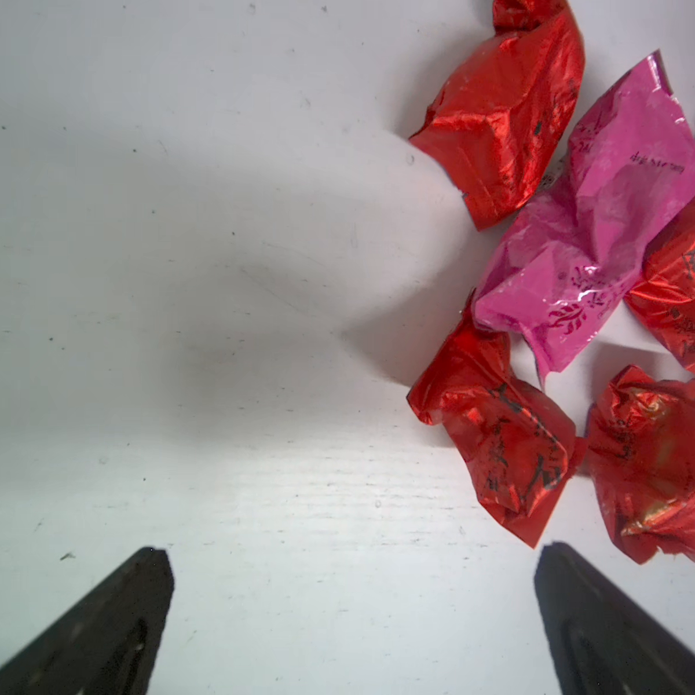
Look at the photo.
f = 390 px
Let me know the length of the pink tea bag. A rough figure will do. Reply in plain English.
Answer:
The longest visible dimension of the pink tea bag is 11 cm.
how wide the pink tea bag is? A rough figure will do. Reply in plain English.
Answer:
The real-world width of the pink tea bag is close to 5 cm.
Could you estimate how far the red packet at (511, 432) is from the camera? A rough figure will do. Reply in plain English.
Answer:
The red packet at (511, 432) sits 15 cm from the camera.
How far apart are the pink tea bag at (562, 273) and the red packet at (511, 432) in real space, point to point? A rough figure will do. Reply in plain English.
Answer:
The direct distance between the pink tea bag at (562, 273) and the red packet at (511, 432) works out to 6 cm.
